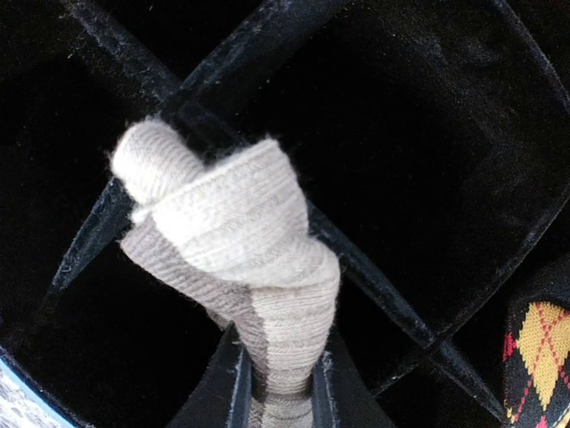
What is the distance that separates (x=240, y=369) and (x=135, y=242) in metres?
0.037

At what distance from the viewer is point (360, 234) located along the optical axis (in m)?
0.115

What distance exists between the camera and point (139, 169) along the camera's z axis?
55 millimetres

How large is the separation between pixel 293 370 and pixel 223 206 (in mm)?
34

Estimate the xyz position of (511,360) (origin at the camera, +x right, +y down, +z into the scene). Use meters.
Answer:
(0.094, 0.058, 0.087)

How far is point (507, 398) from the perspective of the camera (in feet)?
0.273

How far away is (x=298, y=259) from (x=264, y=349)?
0.020 meters

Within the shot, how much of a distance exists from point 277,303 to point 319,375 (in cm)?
1.9

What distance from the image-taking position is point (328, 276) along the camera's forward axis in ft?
0.214

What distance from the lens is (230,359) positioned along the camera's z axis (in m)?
0.063

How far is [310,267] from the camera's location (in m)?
0.063

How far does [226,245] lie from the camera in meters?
0.058

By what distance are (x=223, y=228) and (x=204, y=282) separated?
0.016m

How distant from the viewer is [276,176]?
2.39 inches

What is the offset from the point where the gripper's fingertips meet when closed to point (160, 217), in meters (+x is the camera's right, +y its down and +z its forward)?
(-0.024, -0.029, -0.024)

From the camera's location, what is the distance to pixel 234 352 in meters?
0.065

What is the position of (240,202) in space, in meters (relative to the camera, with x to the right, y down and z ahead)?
(-0.007, -0.002, 0.058)

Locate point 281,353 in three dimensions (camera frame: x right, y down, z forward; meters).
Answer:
(0.001, 0.028, 0.057)

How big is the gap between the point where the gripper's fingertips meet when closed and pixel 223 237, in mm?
36

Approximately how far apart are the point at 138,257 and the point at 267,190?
1.37 inches
